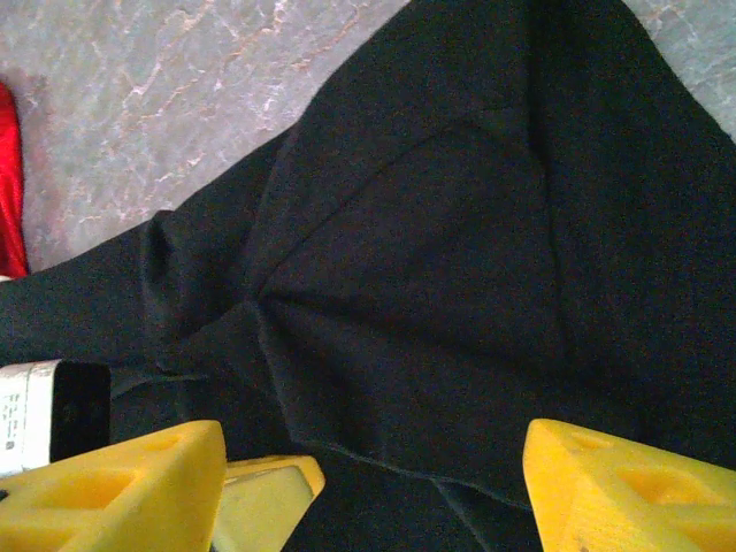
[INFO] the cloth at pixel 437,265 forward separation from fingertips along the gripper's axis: 81 millimeters
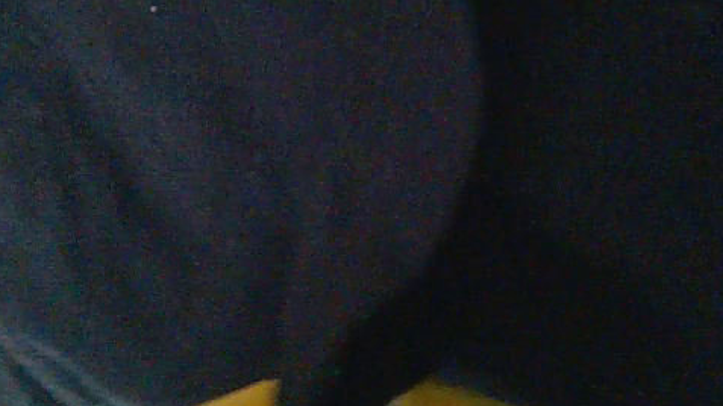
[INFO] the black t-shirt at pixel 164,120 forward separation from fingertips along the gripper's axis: 58 millimeters
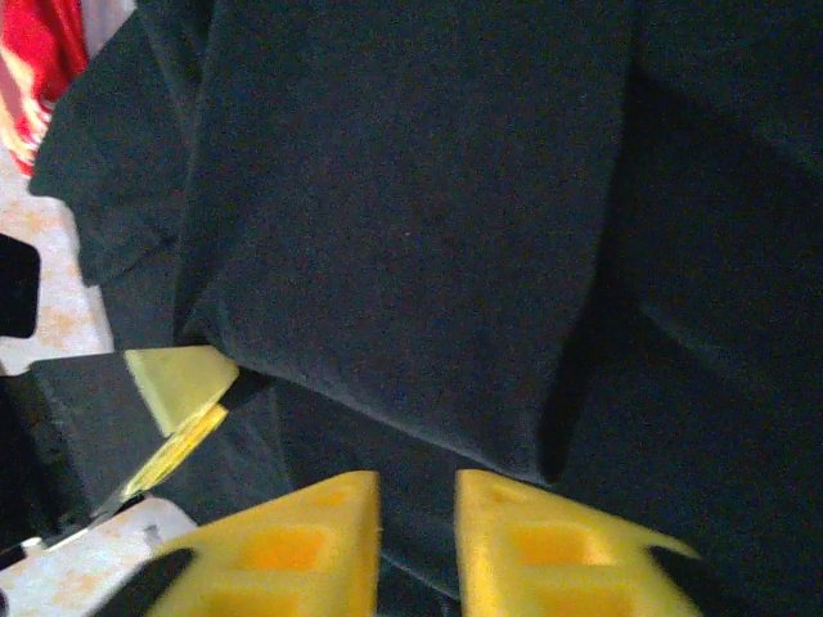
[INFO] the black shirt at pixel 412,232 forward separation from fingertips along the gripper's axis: 79 millimeters
